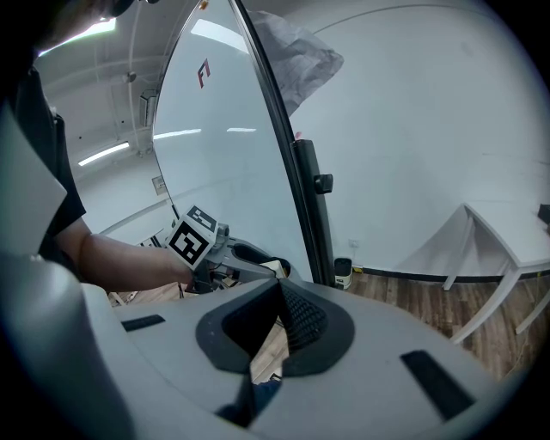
(1) Depth of point 300,227 from the viewer? In cm, please.
Solution: 20.7
(2) What is the true 3D distance from point 212,248 to point 229,168? In cm, please.
Solution: 16.4
(3) Point 369,269 is how far from the camera? In cm, please.
Solution: 103.9
(4) What's the as-the-crow-flies distance from point 217,236 to point 300,227? In cm, please.
Solution: 14.7
(5) Point 217,236 further away than point 323,107?
Solution: No.
